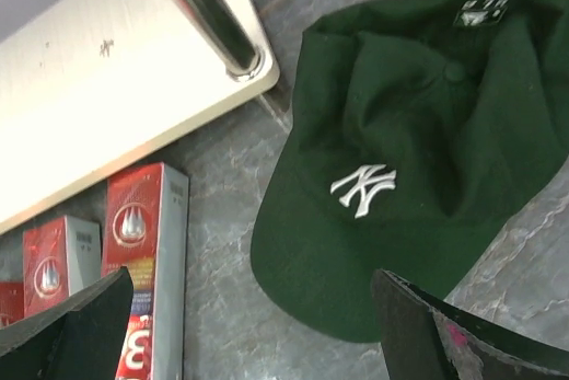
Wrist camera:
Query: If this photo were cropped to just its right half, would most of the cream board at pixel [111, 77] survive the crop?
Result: No
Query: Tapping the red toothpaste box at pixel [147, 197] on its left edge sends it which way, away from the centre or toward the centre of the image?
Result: Toward the centre
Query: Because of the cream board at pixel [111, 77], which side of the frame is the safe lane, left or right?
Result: Right
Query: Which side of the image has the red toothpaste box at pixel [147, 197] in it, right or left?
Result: Left
